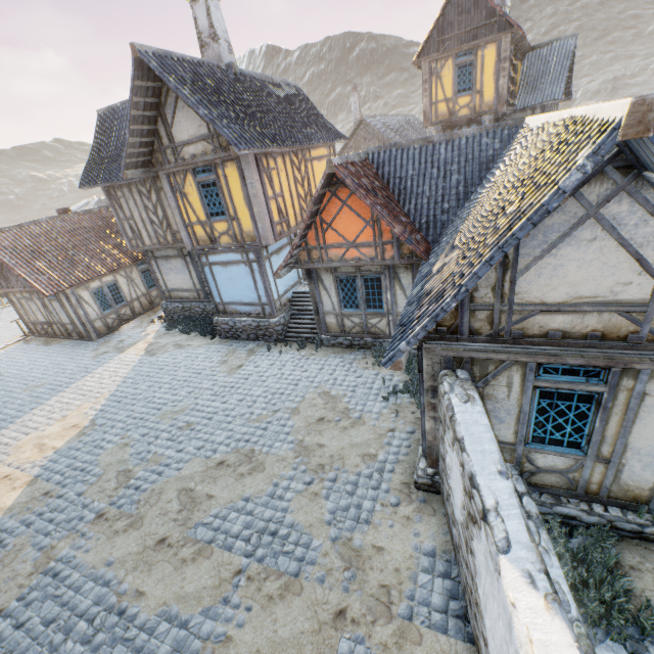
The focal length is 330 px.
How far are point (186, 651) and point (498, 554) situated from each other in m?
5.28

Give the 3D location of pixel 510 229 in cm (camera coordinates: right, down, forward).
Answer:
(214, -114, 382)

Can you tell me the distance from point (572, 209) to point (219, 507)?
8403 millimetres

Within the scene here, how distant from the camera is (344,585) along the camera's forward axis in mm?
5609

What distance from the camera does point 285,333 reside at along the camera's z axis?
540 inches

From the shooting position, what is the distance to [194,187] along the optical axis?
38.9 feet

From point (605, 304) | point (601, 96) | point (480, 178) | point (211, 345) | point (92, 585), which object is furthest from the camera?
point (601, 96)

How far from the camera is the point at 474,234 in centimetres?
537

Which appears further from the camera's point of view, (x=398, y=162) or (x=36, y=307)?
(x=36, y=307)

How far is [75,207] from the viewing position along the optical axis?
48.8 m

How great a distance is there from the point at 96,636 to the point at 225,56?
16983 millimetres

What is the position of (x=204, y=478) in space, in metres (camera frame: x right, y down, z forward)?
(-3.02, 3.76, 8.09)

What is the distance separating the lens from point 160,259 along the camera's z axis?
16.3 meters

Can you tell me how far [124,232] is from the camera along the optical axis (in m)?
15.5

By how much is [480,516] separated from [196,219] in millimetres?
12769

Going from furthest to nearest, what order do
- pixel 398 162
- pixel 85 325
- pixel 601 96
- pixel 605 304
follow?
pixel 601 96 → pixel 85 325 → pixel 398 162 → pixel 605 304

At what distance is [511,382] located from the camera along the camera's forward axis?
5.23 m

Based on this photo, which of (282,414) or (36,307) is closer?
(282,414)

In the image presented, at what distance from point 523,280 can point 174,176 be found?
12.1 m

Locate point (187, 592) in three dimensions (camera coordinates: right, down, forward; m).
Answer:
(-2.53, 4.80, 5.92)

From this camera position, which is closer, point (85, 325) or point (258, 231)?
point (258, 231)

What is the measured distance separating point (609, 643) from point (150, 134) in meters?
16.2

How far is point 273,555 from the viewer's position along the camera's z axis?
6230 mm
